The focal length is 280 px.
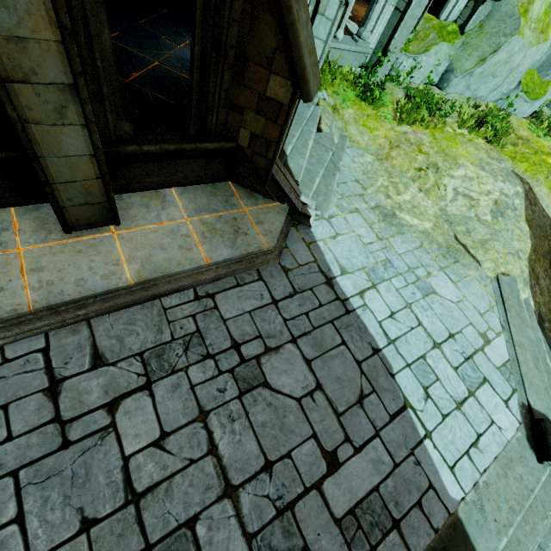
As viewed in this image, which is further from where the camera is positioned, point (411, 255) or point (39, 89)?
point (411, 255)

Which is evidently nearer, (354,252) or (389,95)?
(354,252)

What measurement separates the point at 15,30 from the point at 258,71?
2.66 metres

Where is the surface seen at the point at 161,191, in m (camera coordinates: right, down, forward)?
(-2.01, -1.48, 4.86)

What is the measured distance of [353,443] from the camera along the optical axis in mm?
3934

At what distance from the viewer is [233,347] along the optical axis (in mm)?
4129

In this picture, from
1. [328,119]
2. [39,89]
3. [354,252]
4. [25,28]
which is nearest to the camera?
[25,28]

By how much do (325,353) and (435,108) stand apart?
9.80 meters

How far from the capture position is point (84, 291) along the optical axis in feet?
11.9

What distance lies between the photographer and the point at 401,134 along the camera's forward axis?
29.1 feet

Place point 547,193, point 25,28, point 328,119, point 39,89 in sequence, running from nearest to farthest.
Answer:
point 25,28, point 39,89, point 328,119, point 547,193

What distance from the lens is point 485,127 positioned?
962cm

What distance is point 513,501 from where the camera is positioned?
4.19 metres

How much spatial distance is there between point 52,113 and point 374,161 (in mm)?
7699

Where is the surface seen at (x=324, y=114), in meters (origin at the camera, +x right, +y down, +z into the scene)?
(1.43, -4.75, 8.11)

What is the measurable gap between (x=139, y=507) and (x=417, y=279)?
20.0 ft

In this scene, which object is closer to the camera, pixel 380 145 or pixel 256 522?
pixel 256 522

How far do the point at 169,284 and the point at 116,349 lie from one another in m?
1.13

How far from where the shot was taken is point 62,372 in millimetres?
3350

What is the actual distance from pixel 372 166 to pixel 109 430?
8.38 m

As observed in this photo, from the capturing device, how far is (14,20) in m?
2.28

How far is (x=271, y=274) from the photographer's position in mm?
5027

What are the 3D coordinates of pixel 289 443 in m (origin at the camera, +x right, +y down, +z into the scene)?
(0.19, 2.26, 3.70)
